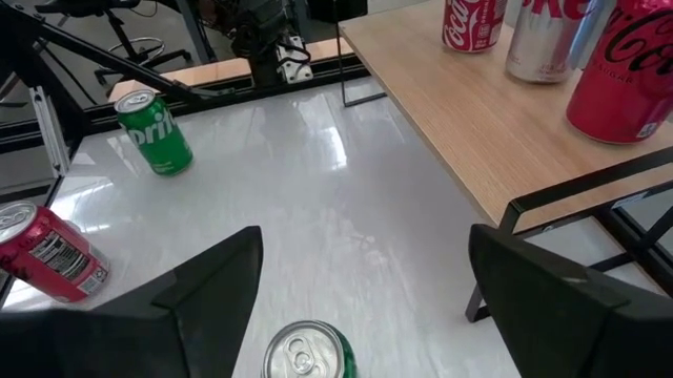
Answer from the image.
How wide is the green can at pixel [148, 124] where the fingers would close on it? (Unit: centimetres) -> It measures about 6.5 centimetres.
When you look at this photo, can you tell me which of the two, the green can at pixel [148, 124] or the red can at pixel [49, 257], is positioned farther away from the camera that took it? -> The green can, it's more distant.
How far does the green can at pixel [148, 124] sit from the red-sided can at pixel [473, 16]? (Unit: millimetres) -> 436 millimetres or so.
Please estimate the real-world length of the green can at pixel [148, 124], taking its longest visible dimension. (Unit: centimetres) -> 13.2 centimetres or so.
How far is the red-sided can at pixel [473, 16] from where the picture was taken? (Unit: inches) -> That's 14.8 inches.
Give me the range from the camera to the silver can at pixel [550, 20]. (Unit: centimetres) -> It's 30.4 centimetres away.
